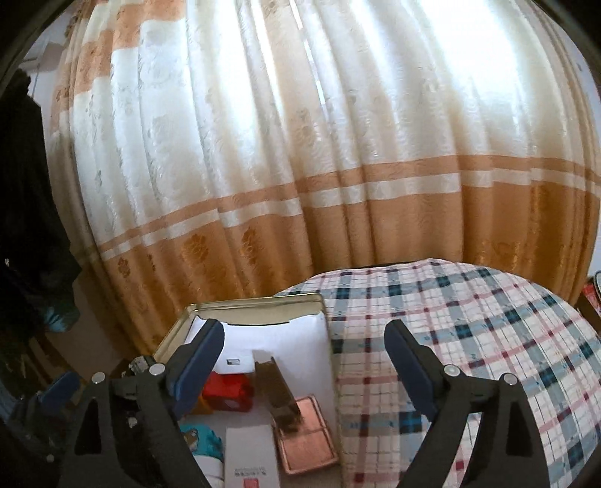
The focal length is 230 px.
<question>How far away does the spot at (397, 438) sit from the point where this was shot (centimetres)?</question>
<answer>~14.0 cm</answer>
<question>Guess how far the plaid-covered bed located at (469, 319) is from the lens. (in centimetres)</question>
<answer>~23.3 cm</answer>
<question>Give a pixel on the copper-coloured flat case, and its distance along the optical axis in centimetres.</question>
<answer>(306, 439), 14.0 cm</answer>
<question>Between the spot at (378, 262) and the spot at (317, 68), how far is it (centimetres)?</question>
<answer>~41.1 cm</answer>
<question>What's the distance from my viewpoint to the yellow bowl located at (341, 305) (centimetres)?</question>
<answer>No yellow bowl in view</answer>
